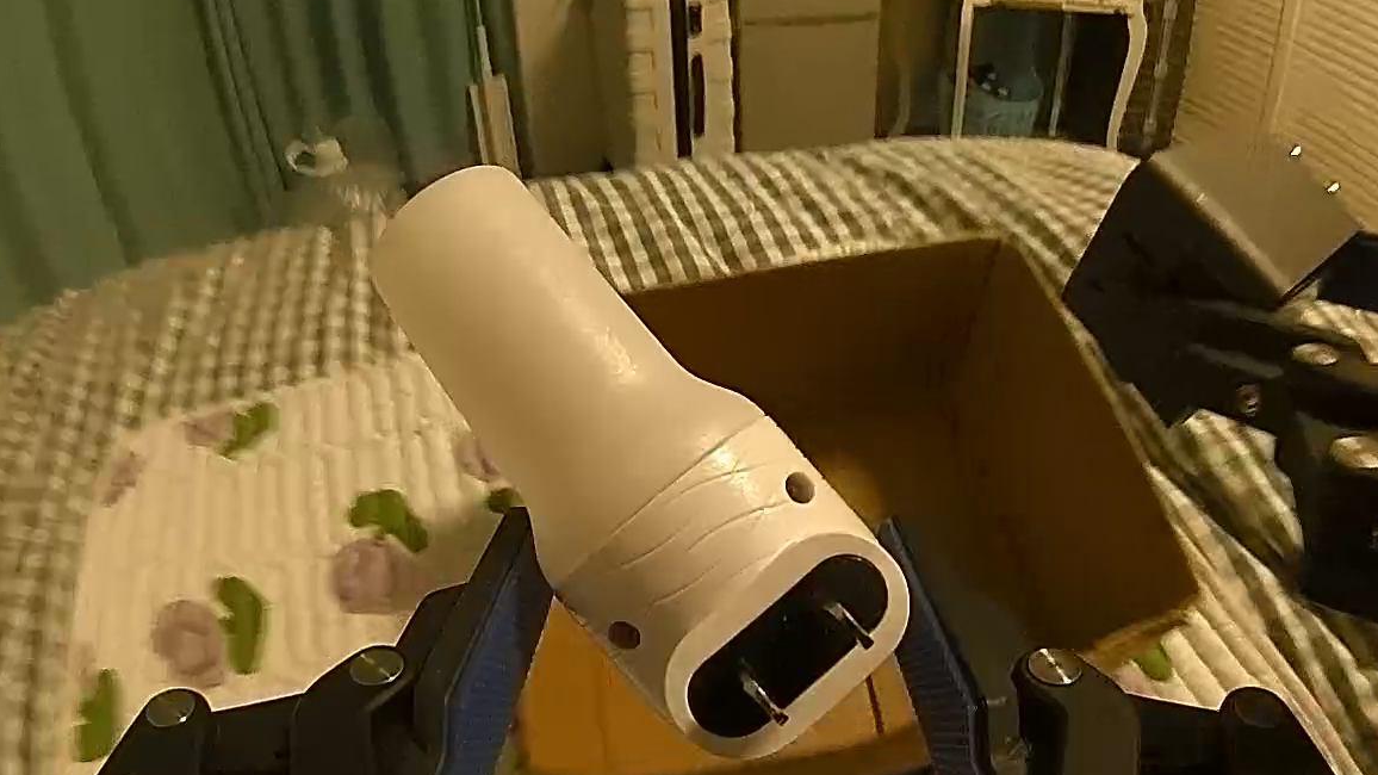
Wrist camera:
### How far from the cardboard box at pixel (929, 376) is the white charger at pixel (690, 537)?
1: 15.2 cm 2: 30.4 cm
2

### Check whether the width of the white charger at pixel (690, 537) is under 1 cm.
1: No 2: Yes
1

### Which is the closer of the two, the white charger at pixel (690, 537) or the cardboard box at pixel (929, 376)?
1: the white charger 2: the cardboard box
1

